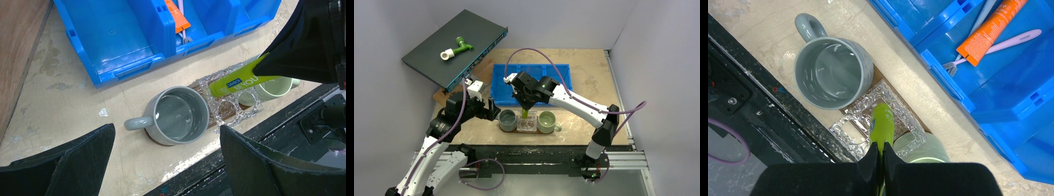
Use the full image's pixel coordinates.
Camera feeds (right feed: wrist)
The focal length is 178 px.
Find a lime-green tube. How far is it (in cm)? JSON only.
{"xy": [881, 123], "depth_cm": 18.0}
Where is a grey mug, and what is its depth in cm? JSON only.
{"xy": [828, 73], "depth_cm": 29.4}
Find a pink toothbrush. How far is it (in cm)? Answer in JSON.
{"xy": [1009, 40], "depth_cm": 30.5}
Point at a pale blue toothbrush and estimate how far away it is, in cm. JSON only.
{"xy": [985, 8], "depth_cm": 29.7}
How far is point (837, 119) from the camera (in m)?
0.35
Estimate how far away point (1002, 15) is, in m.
0.28
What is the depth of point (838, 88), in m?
0.30
